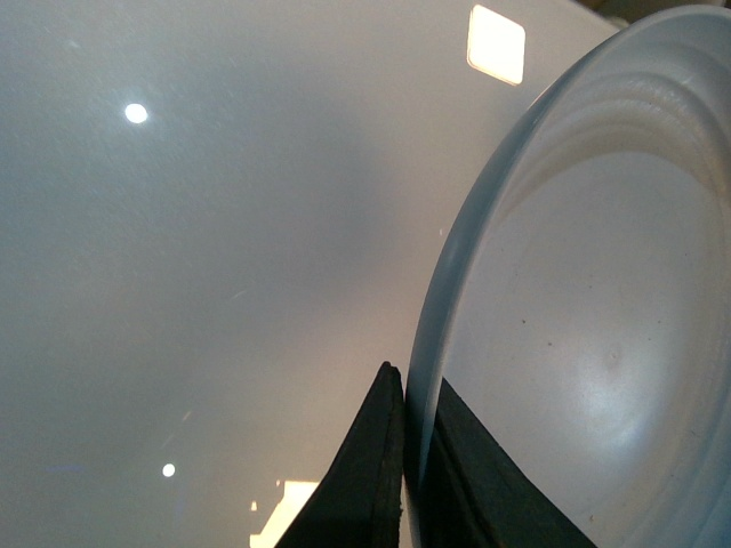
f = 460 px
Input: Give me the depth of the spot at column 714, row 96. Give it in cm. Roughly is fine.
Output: 14 cm
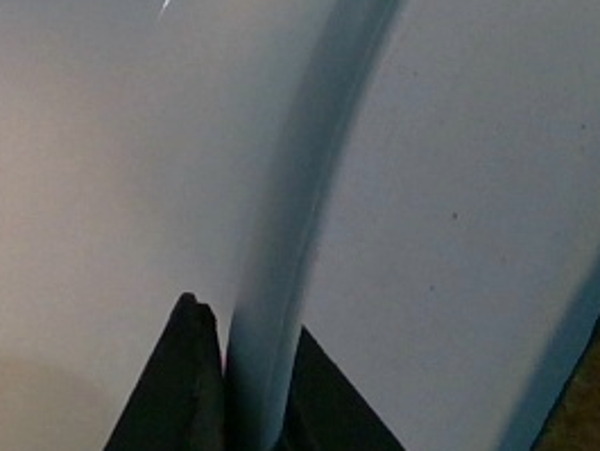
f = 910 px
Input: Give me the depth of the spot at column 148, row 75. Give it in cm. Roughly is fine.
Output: 39 cm
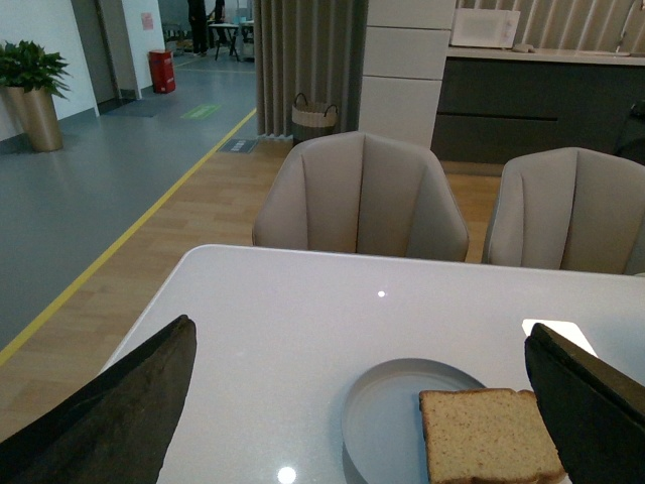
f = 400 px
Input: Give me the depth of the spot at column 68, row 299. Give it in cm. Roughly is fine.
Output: 177 cm
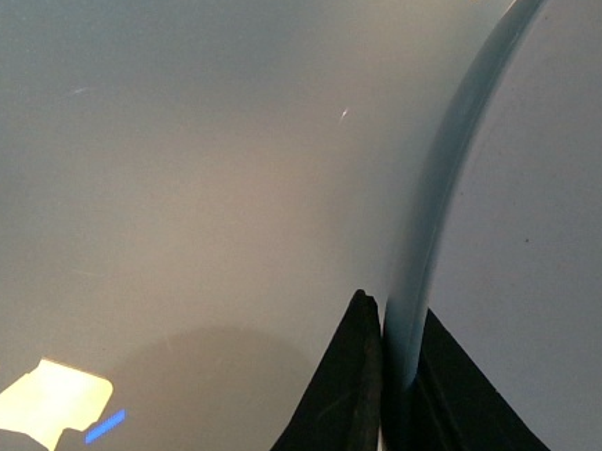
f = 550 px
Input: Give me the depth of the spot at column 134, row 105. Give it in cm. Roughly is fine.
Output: 32 cm
